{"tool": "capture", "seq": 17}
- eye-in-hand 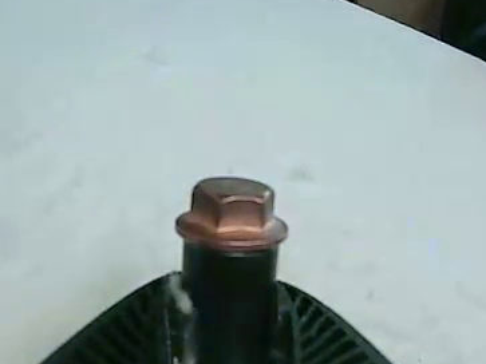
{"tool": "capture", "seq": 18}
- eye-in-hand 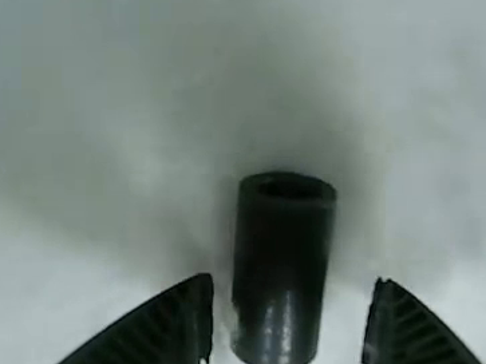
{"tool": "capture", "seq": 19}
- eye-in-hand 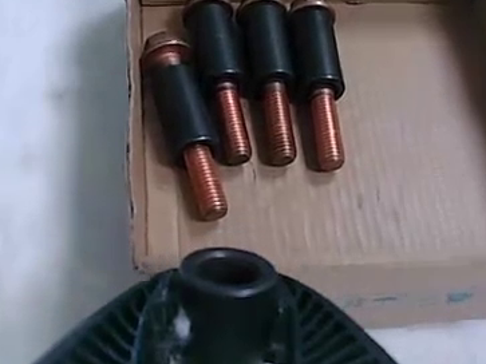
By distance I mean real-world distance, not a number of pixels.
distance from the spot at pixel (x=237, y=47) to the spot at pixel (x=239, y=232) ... 7.2cm
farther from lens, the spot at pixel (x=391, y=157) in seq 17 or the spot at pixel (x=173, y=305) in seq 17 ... The spot at pixel (x=391, y=157) in seq 17
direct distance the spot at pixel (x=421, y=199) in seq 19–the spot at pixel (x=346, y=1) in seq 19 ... 9.7cm
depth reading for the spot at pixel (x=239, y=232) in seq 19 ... 20.5cm
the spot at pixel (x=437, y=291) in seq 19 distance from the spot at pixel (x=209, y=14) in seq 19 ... 13.2cm
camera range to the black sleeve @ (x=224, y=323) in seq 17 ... 11.5cm
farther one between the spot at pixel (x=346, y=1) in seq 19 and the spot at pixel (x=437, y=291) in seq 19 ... The spot at pixel (x=346, y=1) in seq 19
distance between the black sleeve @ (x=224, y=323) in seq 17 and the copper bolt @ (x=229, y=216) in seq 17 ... 2.1cm
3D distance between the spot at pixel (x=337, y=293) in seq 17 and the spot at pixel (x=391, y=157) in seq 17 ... 11.2cm
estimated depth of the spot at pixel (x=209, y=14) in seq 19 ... 23.1cm
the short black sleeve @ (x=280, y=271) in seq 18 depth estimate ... 10.8cm
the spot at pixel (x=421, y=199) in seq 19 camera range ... 21.7cm
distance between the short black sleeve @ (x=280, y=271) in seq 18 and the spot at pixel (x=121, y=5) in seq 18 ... 5.5cm
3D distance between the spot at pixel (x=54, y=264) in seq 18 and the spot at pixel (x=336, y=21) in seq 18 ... 7.4cm
